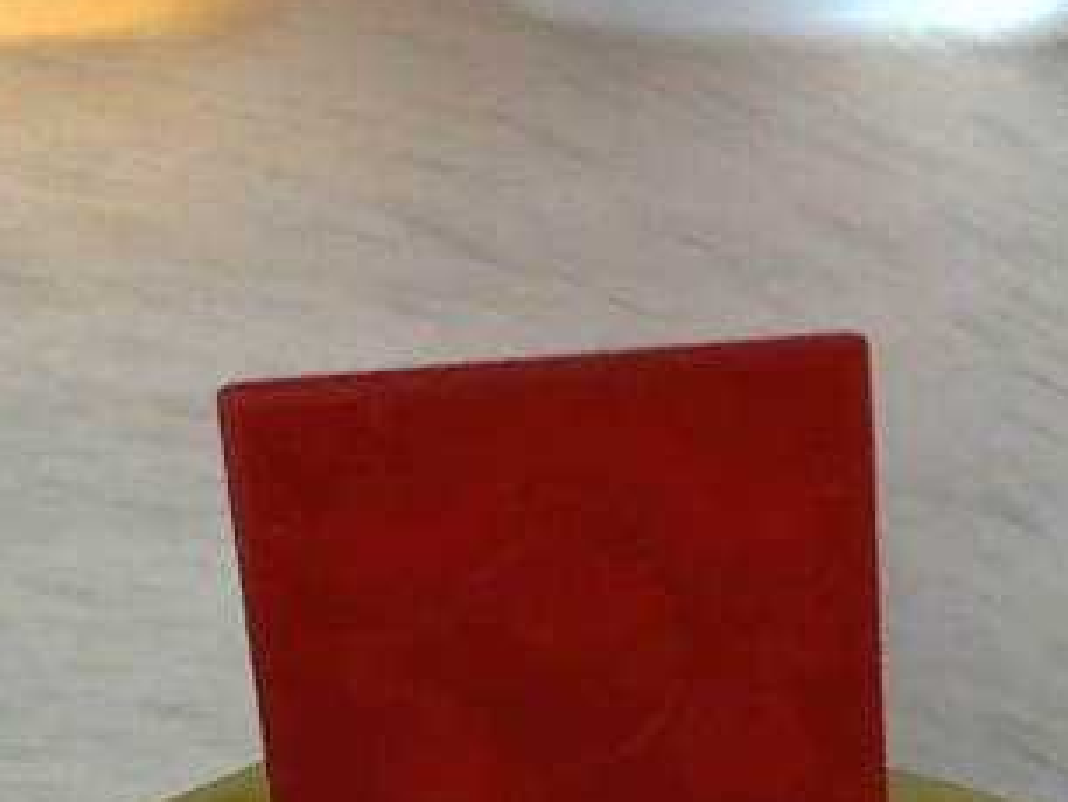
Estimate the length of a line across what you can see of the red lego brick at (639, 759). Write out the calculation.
Physical size ≈ 2.9 cm
Endpoints: (272, 782), (881, 744)
Size in the image = √((881 - 272)² + (782 - 744)²) = 610 px
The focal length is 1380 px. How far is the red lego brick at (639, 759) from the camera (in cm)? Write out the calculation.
Depth = focal length · physical size / size in the image = 1380 · 2.9 / 610 = 6.6 cm
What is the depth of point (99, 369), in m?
0.26
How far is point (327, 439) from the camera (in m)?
0.07
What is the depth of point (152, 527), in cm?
25.4
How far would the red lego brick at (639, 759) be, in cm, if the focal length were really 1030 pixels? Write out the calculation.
Depth = focal length · physical size / size in the image = 1030 · 2.9 / 610 = 4.9 cm
